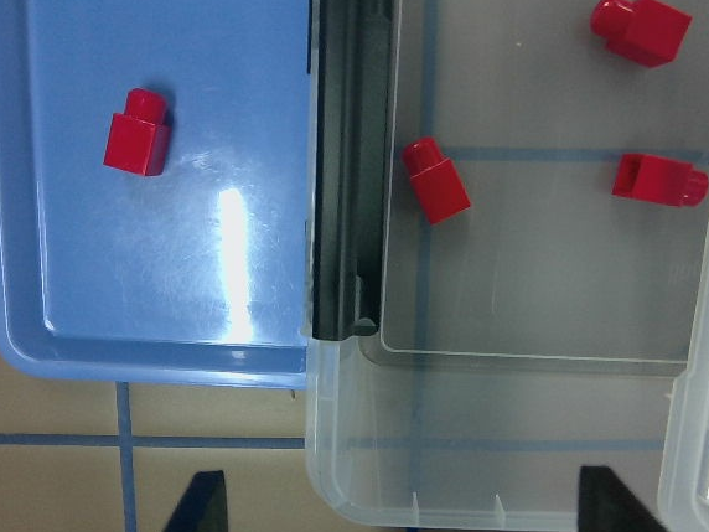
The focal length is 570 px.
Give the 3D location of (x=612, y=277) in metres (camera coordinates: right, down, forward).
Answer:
(0.201, 0.009, 0.448)

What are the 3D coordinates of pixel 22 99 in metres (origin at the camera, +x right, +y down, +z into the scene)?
(-0.242, -0.121, 0.420)

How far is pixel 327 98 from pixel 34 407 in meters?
0.38

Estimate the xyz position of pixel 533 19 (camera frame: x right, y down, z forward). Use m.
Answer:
(0.128, -0.177, 0.414)

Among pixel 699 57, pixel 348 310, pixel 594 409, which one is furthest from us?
pixel 594 409

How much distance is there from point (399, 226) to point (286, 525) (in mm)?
274

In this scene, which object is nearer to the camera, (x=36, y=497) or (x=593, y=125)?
(x=593, y=125)

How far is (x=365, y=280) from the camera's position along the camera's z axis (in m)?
0.28

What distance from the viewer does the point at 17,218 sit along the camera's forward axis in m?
0.43

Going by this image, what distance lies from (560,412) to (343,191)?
1.011 ft

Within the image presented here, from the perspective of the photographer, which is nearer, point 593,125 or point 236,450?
point 593,125

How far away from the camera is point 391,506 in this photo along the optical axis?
300 millimetres

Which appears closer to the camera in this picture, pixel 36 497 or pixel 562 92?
pixel 562 92

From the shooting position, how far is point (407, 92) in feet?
1.39

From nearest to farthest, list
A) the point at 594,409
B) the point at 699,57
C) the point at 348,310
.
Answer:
1. the point at 348,310
2. the point at 699,57
3. the point at 594,409

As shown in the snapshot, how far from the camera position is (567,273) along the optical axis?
0.45 m

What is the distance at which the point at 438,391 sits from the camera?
0.46 metres

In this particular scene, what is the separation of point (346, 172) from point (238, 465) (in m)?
0.32

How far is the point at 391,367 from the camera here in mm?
460

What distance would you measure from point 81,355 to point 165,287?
0.08 meters

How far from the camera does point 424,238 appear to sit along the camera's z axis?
44.2 cm

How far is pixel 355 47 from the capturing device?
0.836ft

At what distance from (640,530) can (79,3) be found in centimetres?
46.0
